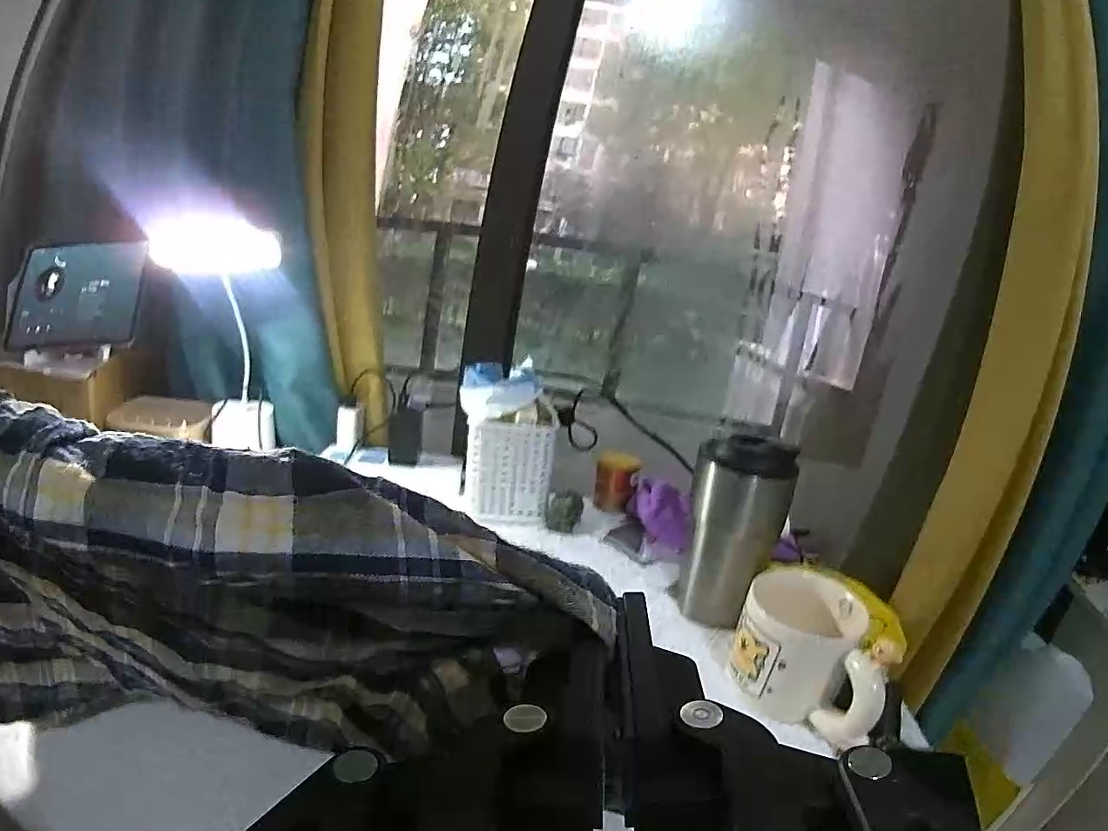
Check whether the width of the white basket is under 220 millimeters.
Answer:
Yes.
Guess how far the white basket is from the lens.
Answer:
570 millimeters.
